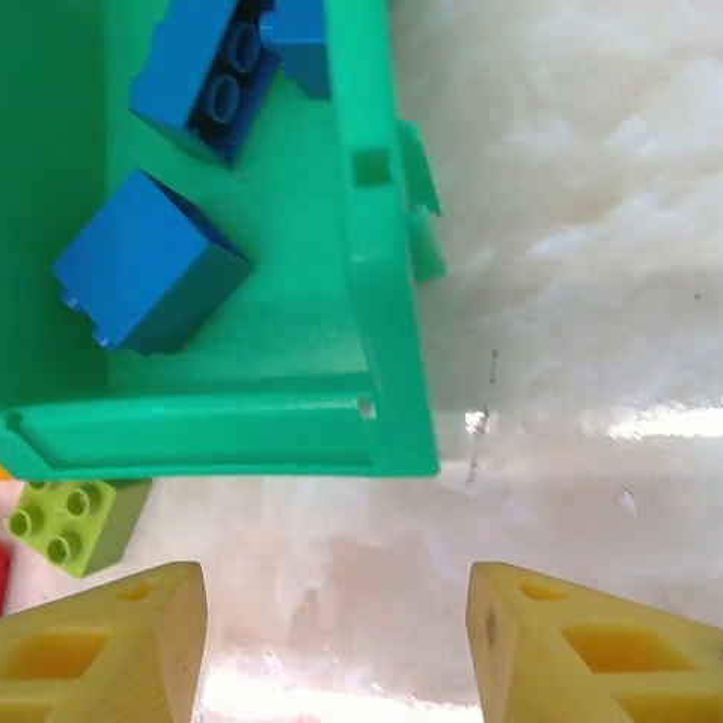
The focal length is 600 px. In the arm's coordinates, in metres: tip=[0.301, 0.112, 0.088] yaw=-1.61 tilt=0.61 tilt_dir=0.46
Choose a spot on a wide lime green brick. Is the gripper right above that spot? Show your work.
Wide lime green brick: at (77, 523)
Going straight down, the gripper lands at: (423, 511)
Error right in the image ≈ -0.102 m
Error up in the image ≈ -0.005 m
Image right, in the arm's axes = (cos(yaw), sin(yaw)) = (cos(-1.61), sin(-1.61)) = (-0.039, -0.999)
Image up, in the arm's axes = (-sin(yaw), cos(yaw)) = (0.999, -0.039)
Move = error right · image right + error up · image up = -0.102 · (-0.039, -0.999) + (-0.005) · (0.999, -0.039) = (-0.001, 0.102) m
Goal = tip + move = (0.301, 0.112) + (-0.001, 0.102) = (0.300, 0.214) m
Length of the move = √((-0.001)² + 0.102²) = 0.102 m
Lined up (within 0.02 m)? 0.102 ≥ 0.02, so no
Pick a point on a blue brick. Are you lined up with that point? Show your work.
Blue brick: at (149, 267)
Going straight down, the gripper lands at: (423, 511)
Error right in the image ≈ -0.064 m
Error up in the image ≈ 0.067 m
Image right, in the arm's axes = (cos(yaw), sin(yaw)) = (cos(-1.61), sin(-1.61)) = (-0.039, -0.999)
Image up, in the arm's axes = (-sin(yaw), cos(yaw)) = (0.999, -0.039)
Move = error right · image right + error up · image up = -0.064 · (-0.039, -0.999) + 0.067 · (0.999, -0.039) = (0.069, 0.061) m
Goal = tip + move = (0.301, 0.112) + (0.069, 0.061) = (0.370, 0.173) m
Length of the move = √(0.069² + 0.061²) = 0.092 m
Lined up (within 0.02 m)? 0.092 ≥ 0.02, so no
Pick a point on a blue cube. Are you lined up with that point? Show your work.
Blue cube: at (294, 29)
Going straight down, the gripper lands at: (423, 511)
Error right in the image ≈ -0.024 m
Error up in the image ≈ 0.125 m
Image right, in the arm's axes = (cos(yaw), sin(yaw)) = (cos(-1.61), sin(-1.61)) = (-0.039, -0.999)
Image up, in the arm's axes = (-sin(yaw), cos(yaw)) = (0.999, -0.039)
Move = error right · image right + error up · image up = -0.024 · (-0.039, -0.999) + 0.125 · (0.999, -0.039) = (0.126, 0.019) m
Goal = tip + move = (0.301, 0.112) + (0.126, 0.019) = (0.427, 0.131) m
Length of the move = √(0.126² + 0.019²) = 0.127 m
Lined up (within 0.02 m)? 0.127 ≥ 0.02, so no
